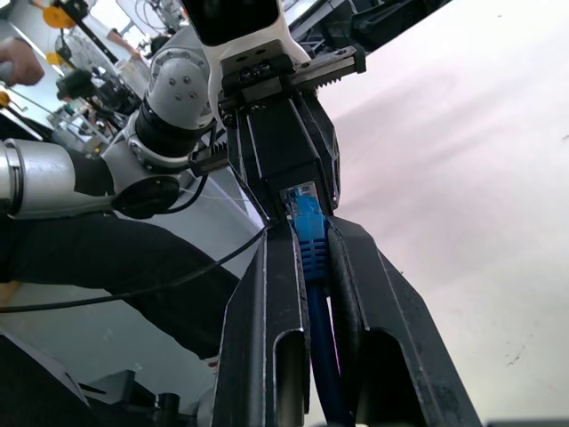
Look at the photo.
Of the two, the point at [490, 191] and the point at [506, 367], which is closest to the camera? Use a full sentence.
Between the point at [490, 191] and the point at [506, 367], the lens is nearest to the point at [506, 367].
What depth would a depth sensor at the camera report for the point at [195, 71] (mm)? Use a full sentence.
The point at [195, 71] is at a depth of 252 millimetres.
Range to the point at [367, 137] (mm)? Use a full sentence.
The scene depth at the point at [367, 137] is 381 millimetres.
